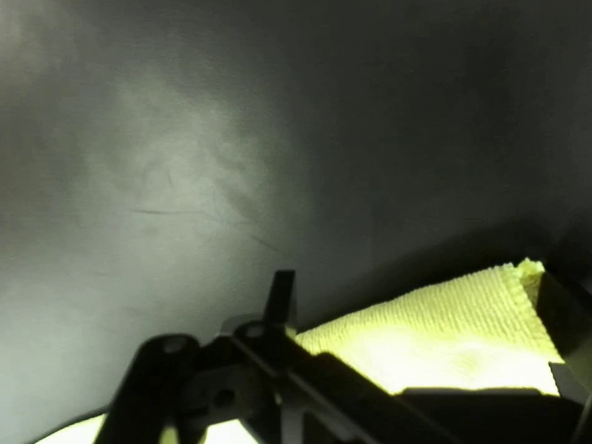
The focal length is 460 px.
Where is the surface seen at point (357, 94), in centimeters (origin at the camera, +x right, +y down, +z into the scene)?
(2.2, -4.6, 16.4)

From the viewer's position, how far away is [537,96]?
0.467 ft

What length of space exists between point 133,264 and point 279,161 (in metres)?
0.099

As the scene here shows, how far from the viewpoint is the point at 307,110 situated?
0.568 ft

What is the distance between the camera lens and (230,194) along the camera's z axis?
0.652ft

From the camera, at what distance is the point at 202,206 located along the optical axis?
8.11 inches

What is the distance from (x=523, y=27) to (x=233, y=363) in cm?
13.0

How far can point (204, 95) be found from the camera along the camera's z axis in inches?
7.38

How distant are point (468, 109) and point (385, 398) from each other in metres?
0.107

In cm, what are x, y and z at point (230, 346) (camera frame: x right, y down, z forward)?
(-1.6, 3.1, 11.4)

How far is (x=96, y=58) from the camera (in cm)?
20.1

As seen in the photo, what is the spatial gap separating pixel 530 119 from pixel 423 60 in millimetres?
40

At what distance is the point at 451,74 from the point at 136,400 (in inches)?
5.19

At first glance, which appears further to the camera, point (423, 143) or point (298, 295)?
point (298, 295)

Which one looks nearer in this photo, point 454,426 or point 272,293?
point 454,426

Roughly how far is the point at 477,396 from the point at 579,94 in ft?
0.337

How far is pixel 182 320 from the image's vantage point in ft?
0.765

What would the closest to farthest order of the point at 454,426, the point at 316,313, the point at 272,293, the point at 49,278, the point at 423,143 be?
the point at 454,426 < the point at 272,293 < the point at 423,143 < the point at 316,313 < the point at 49,278

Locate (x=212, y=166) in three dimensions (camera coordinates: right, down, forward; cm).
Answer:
(-3.5, -2.3, 19.8)

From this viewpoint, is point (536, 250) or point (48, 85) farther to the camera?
point (48, 85)

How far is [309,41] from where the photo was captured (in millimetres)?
164

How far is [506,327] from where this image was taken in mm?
155

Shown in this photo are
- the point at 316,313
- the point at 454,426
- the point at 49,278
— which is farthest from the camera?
the point at 49,278
